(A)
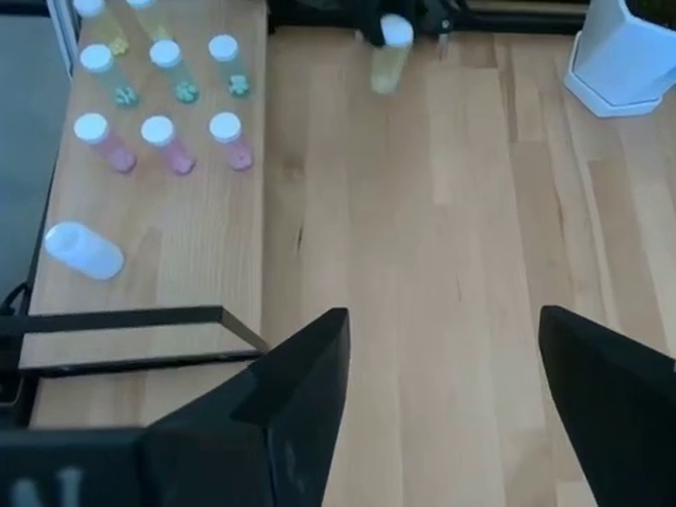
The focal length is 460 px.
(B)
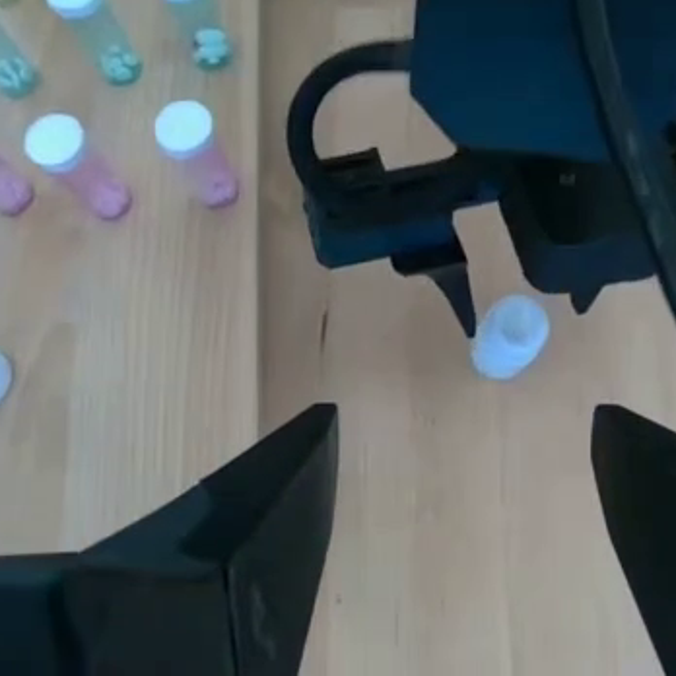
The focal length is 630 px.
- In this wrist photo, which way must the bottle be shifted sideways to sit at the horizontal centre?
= left
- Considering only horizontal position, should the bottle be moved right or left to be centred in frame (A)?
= right
